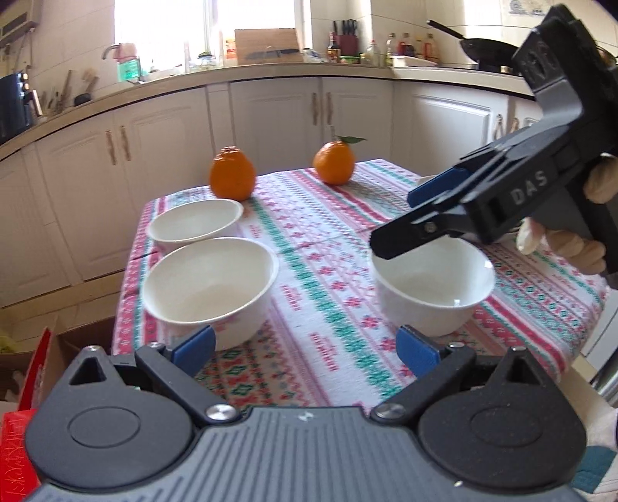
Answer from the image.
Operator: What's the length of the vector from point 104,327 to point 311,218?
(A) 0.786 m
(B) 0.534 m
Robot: (B) 0.534 m
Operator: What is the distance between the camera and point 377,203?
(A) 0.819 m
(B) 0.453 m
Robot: (B) 0.453 m
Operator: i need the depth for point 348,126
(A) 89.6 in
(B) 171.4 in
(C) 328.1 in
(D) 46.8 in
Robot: (D) 46.8 in
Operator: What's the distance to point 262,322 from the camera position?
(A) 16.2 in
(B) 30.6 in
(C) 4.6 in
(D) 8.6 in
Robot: (D) 8.6 in
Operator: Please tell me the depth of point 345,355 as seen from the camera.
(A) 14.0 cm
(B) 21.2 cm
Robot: (B) 21.2 cm
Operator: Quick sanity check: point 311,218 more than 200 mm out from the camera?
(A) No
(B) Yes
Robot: (B) Yes
